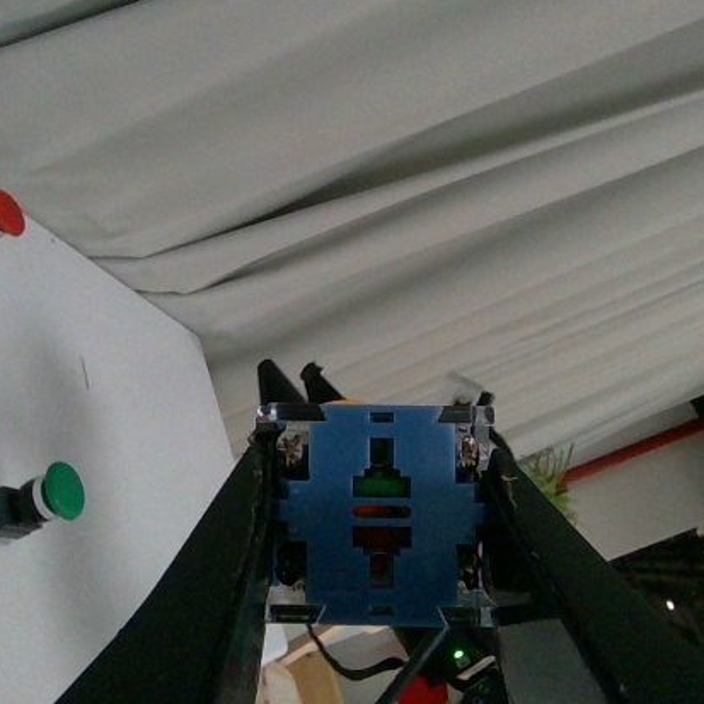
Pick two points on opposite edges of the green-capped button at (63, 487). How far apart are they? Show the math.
Physical span: about 3.4 cm
Endpoints: (63, 462), (63, 517)
Span in the image = 517 - 462 = 55 px
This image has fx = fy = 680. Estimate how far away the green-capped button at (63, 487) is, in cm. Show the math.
Distance = focal length * physical span / span in the image = 680 * 3.4 / 55 = 42.0 cm
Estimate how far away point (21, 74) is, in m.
0.500
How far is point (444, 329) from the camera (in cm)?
120.4
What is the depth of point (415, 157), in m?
0.748
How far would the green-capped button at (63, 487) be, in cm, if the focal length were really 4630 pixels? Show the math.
Distance = focal length * physical span / span in the image = 4630 * 3.4 / 55 = 286.2 cm
